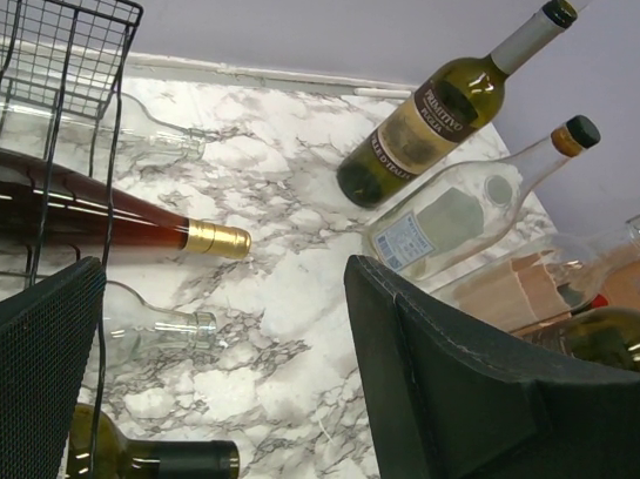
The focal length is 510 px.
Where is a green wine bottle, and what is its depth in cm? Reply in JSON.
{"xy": [456, 102], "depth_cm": 49.1}
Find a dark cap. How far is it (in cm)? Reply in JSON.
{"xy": [559, 9], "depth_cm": 42.6}
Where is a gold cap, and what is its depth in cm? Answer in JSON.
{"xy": [213, 238], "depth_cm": 44.5}
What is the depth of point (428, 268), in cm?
53.9
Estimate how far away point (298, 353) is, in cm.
48.2
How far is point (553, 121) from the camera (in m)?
0.856
